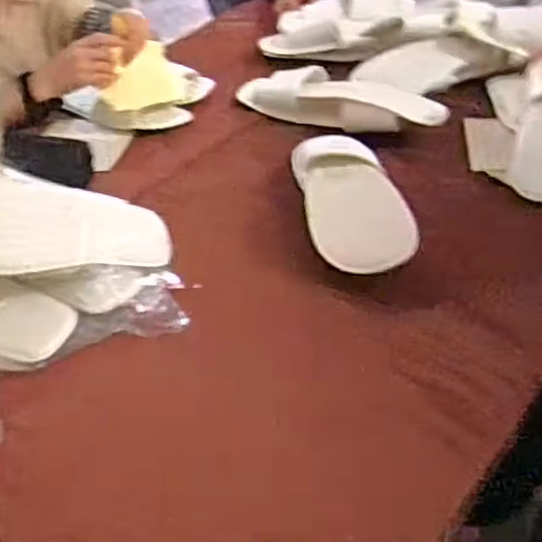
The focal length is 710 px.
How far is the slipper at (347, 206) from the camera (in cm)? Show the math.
Edge pixels: (337, 135), (375, 275)
Real size across the line of sight ≈ 18.7 cm
Apparent size = √((375 - 337)² + (275 - 135)²) = 145 px
Distance = focal length · real size / apparent size = 710 · 18.7 / 145 = 91.6 cm
